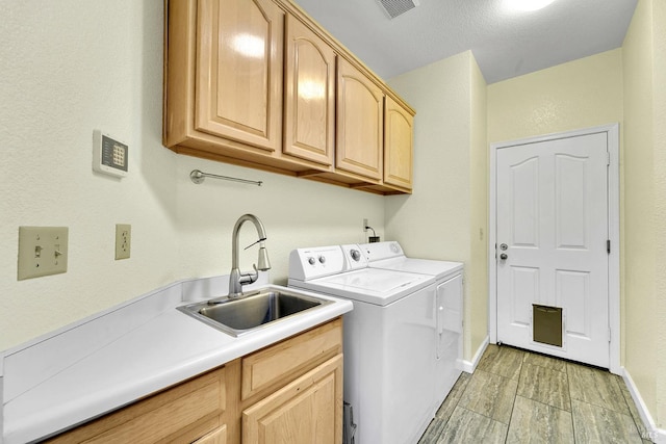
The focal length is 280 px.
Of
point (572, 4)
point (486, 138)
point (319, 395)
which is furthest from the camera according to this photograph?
point (486, 138)

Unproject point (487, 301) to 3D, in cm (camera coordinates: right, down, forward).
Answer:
(155, 80, 278)

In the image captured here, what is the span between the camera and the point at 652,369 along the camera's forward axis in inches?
62.2

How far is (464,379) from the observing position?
217cm

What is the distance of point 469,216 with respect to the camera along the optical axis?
231 centimetres

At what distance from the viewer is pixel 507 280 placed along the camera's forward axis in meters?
2.72

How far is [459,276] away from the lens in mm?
2162

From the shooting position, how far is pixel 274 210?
1.71m

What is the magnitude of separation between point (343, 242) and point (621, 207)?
2.23m

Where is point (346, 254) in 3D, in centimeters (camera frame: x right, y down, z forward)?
(9, 22, 192)

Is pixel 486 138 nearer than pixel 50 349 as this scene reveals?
No

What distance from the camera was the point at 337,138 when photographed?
1702 millimetres

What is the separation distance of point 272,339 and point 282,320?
0.11 meters

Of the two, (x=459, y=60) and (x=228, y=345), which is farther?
(x=459, y=60)

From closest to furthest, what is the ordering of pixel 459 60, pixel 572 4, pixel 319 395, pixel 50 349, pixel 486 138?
pixel 50 349, pixel 319 395, pixel 572 4, pixel 459 60, pixel 486 138

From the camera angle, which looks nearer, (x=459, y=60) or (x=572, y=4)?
(x=572, y=4)

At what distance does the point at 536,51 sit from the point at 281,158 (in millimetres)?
2425

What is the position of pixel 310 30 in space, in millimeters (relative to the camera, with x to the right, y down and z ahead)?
(-122, -1042, 1503)

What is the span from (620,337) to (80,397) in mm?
3298

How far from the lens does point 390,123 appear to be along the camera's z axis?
223 cm

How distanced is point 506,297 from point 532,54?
2.20 meters

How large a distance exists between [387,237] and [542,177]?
1.52m

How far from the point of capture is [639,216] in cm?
182
